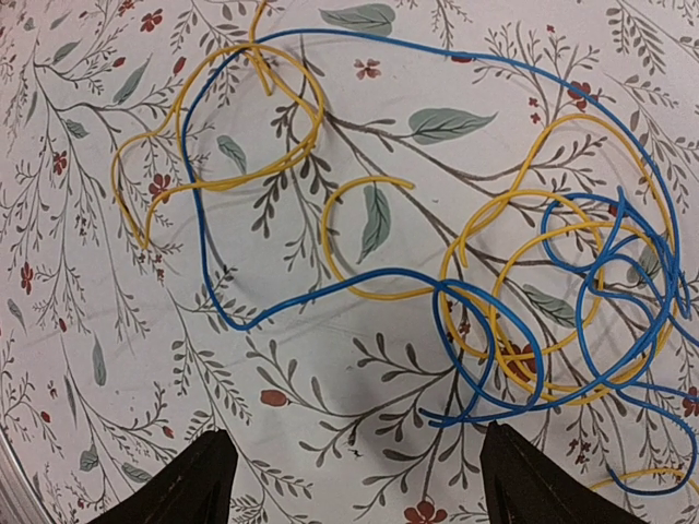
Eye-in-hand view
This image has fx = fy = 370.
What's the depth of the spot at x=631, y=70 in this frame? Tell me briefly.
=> Depth: 11.4 cm.
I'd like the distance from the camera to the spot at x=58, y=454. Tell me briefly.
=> The depth is 16.1 cm.
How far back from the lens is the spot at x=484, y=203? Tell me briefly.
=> Roughly 12.5 cm from the viewpoint.
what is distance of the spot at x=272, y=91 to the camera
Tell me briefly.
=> Around 14.1 cm.
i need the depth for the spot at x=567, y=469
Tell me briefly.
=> Depth: 11.4 cm.
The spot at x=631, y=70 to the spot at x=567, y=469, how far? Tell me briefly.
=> I'd say 16.8 cm.
